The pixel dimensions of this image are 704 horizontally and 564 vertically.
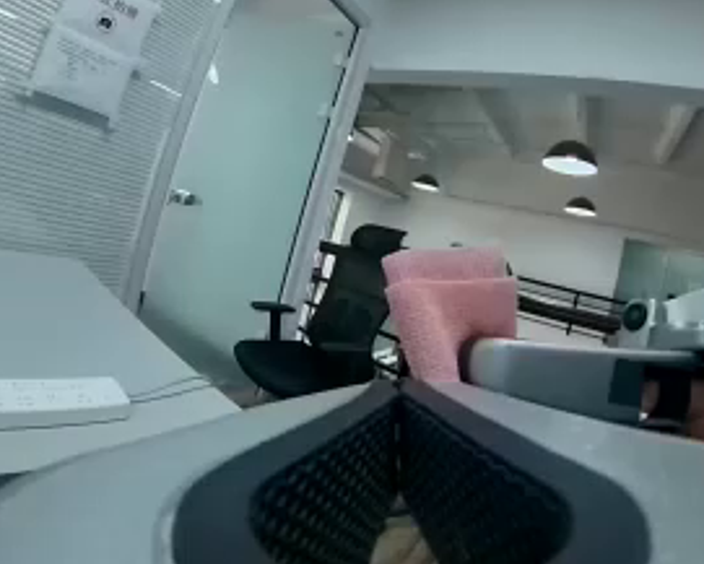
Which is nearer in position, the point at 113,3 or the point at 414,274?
the point at 414,274

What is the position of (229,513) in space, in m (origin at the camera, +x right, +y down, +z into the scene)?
(-0.019, 0.037, 0.060)

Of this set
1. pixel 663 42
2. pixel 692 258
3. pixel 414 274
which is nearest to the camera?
pixel 414 274

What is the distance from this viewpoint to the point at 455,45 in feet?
6.536

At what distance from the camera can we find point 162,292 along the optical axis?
1.775m

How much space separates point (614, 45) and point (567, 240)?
4.258m

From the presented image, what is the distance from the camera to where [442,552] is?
0.098 m

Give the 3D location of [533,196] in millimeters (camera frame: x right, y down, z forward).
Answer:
(2732, -1227, 5372)

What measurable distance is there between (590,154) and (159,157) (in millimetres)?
3303

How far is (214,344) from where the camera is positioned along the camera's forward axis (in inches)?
82.34

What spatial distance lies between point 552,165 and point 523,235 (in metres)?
2.525

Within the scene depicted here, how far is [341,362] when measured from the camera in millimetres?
1902

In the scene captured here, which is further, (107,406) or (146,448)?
(107,406)

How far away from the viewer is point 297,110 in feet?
6.732

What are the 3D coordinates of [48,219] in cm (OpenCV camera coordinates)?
(-105.7, -16.6, 120.3)

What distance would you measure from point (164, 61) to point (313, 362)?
1.508m

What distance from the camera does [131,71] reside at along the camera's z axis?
1.240 meters

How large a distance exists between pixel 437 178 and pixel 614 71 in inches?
171.32

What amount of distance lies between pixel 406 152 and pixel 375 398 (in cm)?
599.0

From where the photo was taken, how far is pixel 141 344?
85.7 centimetres

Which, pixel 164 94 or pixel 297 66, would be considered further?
pixel 297 66

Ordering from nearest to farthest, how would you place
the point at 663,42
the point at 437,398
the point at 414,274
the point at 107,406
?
the point at 437,398
the point at 414,274
the point at 107,406
the point at 663,42

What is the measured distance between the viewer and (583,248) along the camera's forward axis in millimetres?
5175
